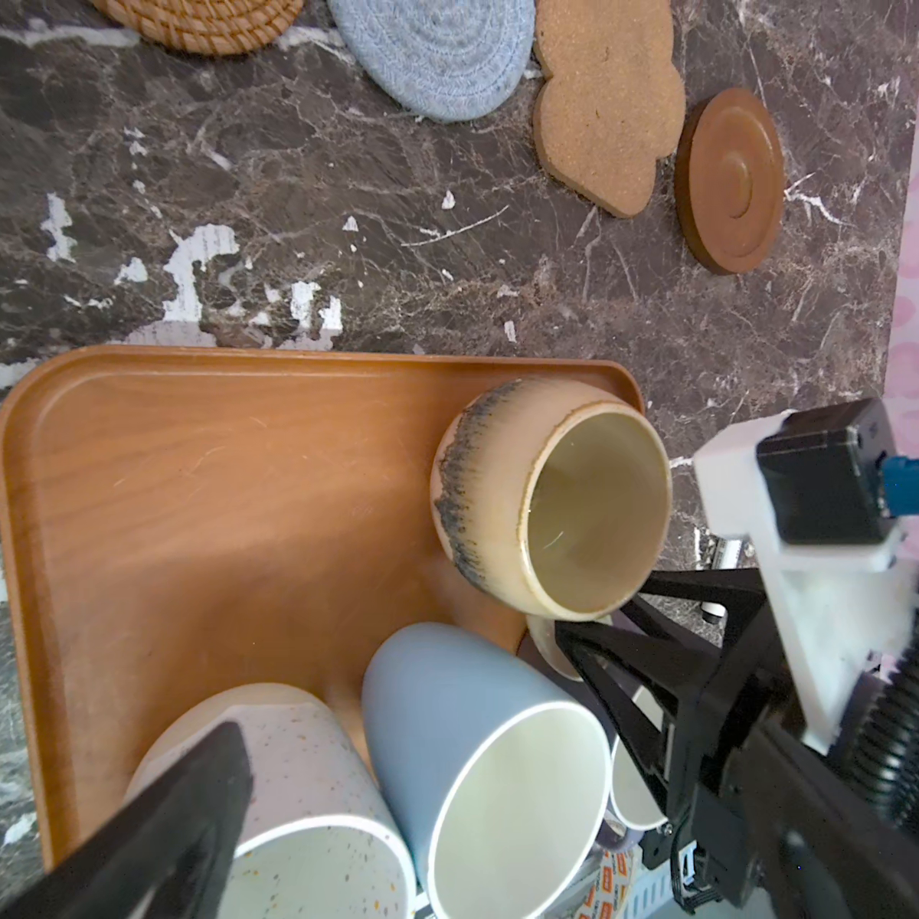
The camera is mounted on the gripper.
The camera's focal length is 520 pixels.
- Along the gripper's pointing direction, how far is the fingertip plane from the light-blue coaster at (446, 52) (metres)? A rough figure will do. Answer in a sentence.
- Projected onto the approach axis, the distance from the fingertips to the light-blue coaster at (446, 52) comes to 0.23 metres.
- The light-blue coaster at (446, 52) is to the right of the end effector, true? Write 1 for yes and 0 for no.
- 0
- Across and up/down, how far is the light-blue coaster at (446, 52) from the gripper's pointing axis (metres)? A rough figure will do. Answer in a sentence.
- In the tool frame, pointing the fingers straight at the light-blue coaster at (446, 52) calls for a shift of 0.02 metres left and 0.14 metres up.
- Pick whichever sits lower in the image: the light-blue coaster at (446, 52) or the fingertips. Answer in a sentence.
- The fingertips are lower in the image.
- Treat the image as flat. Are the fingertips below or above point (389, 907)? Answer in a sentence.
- The fingertips appear above point (389, 907) in the image.
